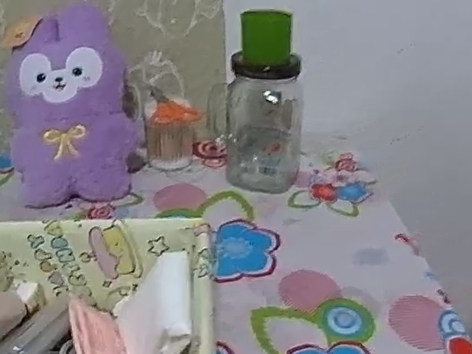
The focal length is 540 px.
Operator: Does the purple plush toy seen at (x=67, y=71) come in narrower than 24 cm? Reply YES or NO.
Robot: YES
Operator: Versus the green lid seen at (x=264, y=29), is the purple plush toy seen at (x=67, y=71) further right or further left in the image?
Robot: left
